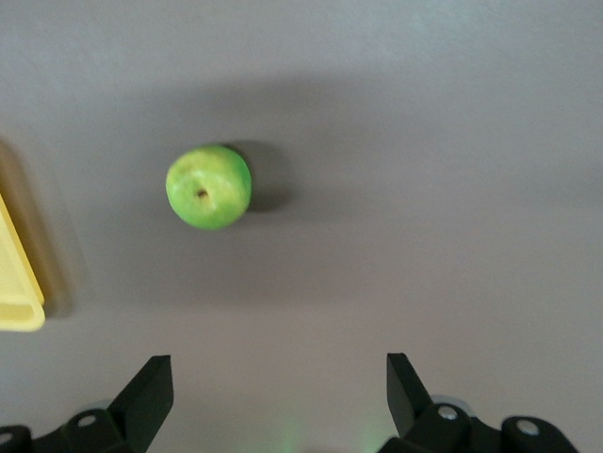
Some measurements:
Along the viewing direction, how far away is the tray @ (20,293), in metres? Tell me briefly.

Looks like 0.502 m.

Where along the depth axis is the apple @ (208,186), counting from the camera, in metres? Tell me briefly.

Somewhere near 0.332 m.

which one is more distant the point at (154,293) or the point at (385,184)
Answer in a sentence.

The point at (154,293) is more distant.

Which would the camera see as farther away: the point at (138,382) or the point at (68,106)? Answer in a sentence.

The point at (68,106), it's more distant.

How far off is the point at (184,25) from whoever took this picture, in metres? Answer in a sentence.

I'd say 0.336 m.

What's the depth to the point at (323,109), in metres? Tell me briefly.

Close to 0.354 m.

